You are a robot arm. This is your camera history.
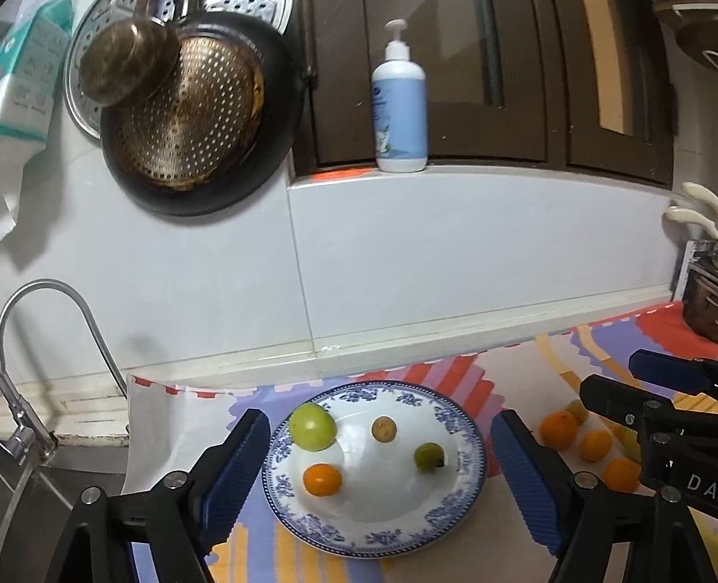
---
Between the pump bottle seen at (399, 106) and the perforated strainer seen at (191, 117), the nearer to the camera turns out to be the perforated strainer.
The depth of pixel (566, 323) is 432 mm.
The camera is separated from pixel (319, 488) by 245 mm.
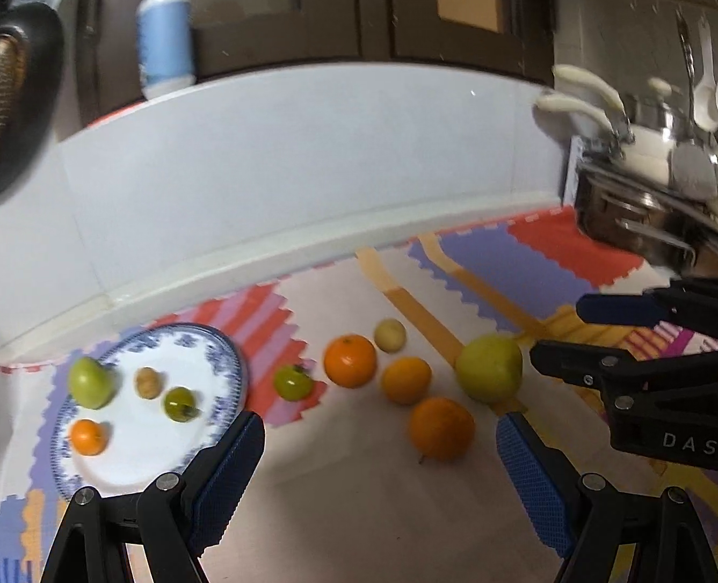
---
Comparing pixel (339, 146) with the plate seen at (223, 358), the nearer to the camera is the plate seen at (223, 358).
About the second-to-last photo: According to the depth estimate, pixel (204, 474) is 71 mm from the camera.
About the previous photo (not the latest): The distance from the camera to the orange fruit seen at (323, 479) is 249 mm.
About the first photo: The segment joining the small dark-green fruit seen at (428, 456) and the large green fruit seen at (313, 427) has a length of 113 mm.
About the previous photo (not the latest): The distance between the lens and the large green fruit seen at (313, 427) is 295 mm.
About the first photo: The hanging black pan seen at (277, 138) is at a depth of 284 mm.
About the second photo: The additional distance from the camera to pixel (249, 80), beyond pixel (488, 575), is 156 mm.
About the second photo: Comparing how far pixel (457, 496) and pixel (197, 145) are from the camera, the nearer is pixel (457, 496).
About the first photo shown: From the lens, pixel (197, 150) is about 260 mm away.
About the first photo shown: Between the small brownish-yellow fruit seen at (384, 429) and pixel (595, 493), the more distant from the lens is the small brownish-yellow fruit seen at (384, 429).
